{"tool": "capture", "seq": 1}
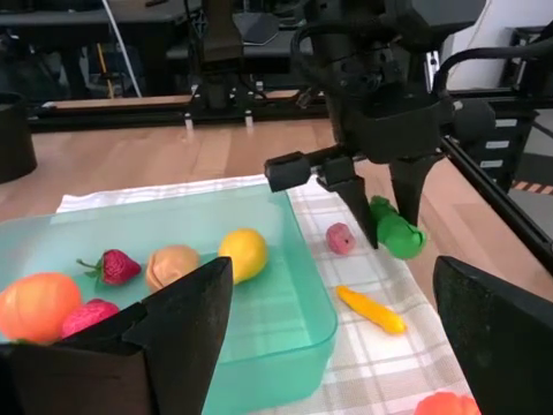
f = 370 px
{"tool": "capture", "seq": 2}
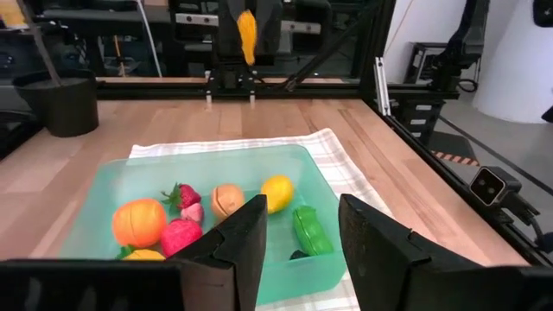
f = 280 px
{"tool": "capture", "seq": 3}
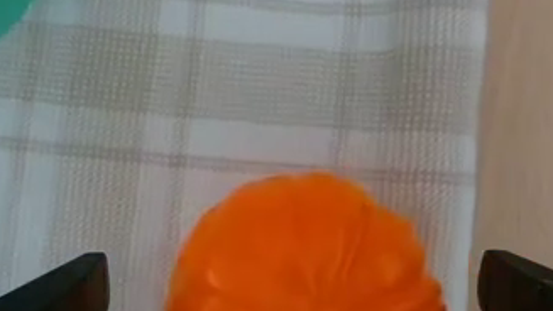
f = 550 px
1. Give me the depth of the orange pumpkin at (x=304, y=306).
Roughly 91 millimeters.
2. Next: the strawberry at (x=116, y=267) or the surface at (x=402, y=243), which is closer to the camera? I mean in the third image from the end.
The surface at (x=402, y=243) is nearer.
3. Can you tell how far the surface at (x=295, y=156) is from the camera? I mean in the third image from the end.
I'd say 290 millimeters.
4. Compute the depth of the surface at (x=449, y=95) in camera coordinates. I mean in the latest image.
126 millimeters.
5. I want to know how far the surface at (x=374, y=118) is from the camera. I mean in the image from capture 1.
Its depth is about 244 millimeters.
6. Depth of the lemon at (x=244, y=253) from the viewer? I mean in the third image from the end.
Roughly 328 millimeters.
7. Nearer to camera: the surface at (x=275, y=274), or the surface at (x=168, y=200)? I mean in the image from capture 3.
The nearer one is the surface at (x=275, y=274).
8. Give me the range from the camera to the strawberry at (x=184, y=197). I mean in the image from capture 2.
Around 350 millimeters.
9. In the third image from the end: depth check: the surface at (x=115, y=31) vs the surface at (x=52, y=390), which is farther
I'd go with the surface at (x=115, y=31).
